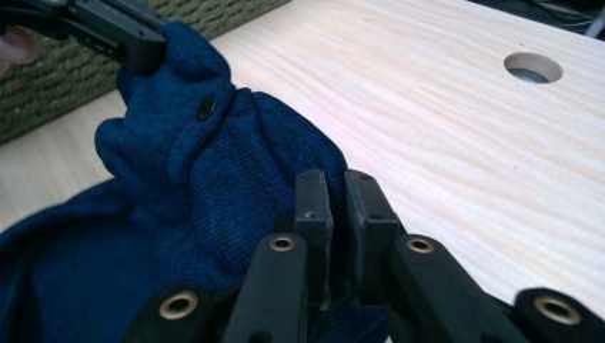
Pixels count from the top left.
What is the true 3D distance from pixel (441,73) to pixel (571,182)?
14.1 centimetres
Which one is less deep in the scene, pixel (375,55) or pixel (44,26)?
Pixel (44,26)
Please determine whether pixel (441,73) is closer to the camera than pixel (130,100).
No
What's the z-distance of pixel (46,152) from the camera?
27.4 centimetres
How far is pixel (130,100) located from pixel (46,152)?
19.3 centimetres
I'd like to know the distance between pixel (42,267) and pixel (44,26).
14.6 centimetres
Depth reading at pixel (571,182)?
21.5 centimetres
